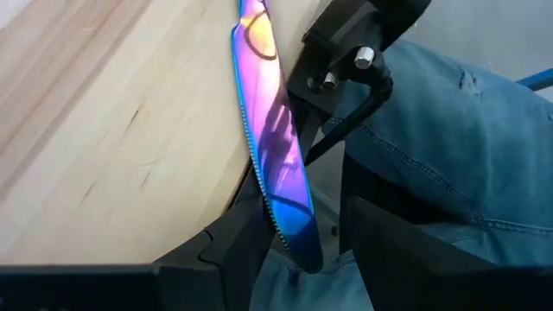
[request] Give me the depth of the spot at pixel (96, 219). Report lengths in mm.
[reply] Approx. 82 mm
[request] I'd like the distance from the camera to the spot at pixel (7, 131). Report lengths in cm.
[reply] Approx. 8.0 cm
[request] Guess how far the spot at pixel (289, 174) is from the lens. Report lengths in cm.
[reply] Approx. 9.7 cm
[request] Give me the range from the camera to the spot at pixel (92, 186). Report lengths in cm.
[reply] Approx. 8.3 cm
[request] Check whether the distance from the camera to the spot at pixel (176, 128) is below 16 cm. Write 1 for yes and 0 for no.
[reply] 1
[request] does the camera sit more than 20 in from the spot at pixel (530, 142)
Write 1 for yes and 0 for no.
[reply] 0
